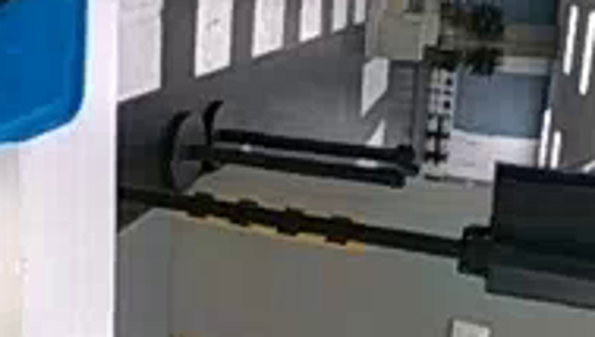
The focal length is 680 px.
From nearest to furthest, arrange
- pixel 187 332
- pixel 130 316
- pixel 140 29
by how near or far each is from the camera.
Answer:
pixel 140 29, pixel 130 316, pixel 187 332

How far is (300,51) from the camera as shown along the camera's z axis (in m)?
4.414

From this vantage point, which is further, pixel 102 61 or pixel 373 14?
pixel 373 14

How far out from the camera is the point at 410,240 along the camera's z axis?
1.759 metres

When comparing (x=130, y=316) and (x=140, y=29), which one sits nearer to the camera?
(x=140, y=29)

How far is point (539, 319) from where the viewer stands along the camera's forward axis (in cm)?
251.5

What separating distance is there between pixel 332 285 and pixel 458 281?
45.9 centimetres

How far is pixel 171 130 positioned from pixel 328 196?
0.706 m

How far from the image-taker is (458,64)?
41.788 ft

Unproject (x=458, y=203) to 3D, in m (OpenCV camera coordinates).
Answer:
(0.649, 0.132, 2.921)

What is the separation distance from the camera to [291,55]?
419.7 cm

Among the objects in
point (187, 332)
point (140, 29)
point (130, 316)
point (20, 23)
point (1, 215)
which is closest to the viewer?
point (20, 23)

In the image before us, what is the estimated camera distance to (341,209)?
2.768m

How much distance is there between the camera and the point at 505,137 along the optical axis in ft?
42.943

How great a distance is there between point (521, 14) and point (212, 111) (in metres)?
10.647

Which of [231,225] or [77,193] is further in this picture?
[231,225]

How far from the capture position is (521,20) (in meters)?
12.429

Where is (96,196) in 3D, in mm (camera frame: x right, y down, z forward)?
(-203, 28, 677)

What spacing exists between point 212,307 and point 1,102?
2486mm

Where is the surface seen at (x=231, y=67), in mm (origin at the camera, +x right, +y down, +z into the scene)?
(-317, -480, 3189)

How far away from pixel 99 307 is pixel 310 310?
2.068m

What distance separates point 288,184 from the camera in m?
2.946

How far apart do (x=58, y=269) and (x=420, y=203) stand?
7.759ft
